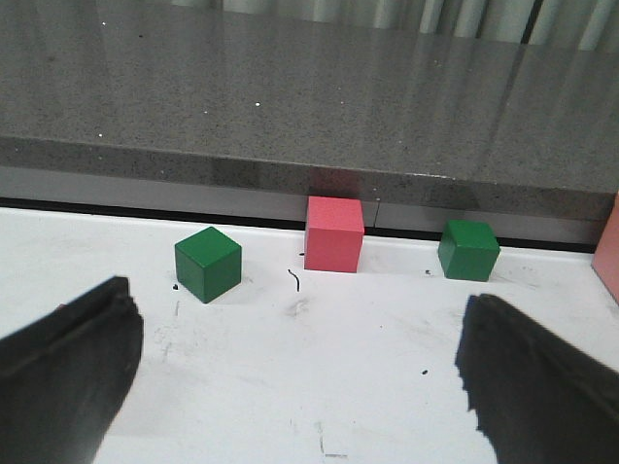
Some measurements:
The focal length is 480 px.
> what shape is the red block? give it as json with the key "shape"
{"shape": "cube"}
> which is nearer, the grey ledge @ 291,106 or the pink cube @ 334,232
pink cube
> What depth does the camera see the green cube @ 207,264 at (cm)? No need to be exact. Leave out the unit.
45
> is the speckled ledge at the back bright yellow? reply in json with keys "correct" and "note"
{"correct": false, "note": "the speckled ledge is dark grey, not bright yellow"}
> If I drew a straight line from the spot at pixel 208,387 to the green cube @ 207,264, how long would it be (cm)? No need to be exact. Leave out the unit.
11
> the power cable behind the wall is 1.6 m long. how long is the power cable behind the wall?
1.6 m long
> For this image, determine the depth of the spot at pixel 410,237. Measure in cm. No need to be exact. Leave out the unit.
60
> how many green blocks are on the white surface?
there are two green blocks.
